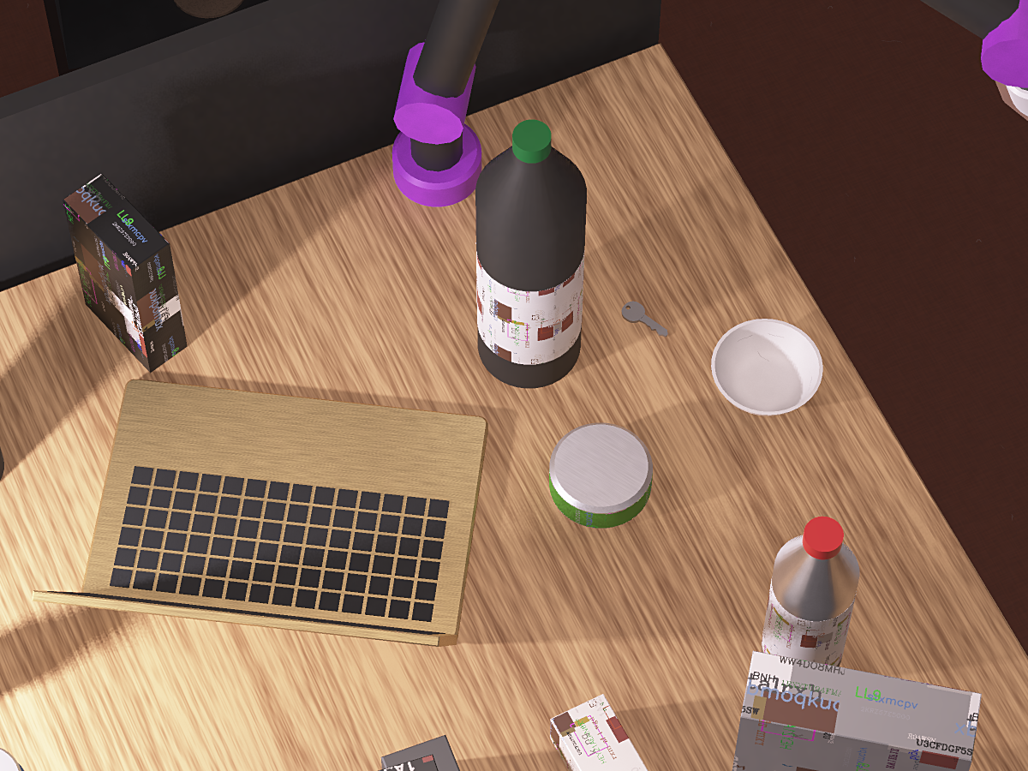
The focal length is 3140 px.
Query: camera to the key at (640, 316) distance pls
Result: Approximately 2.68m.
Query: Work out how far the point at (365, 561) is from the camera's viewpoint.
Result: Roughly 2.55m.
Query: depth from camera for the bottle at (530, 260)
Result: Somewhere near 2.48m.
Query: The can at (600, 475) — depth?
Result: It's about 2.57m away.
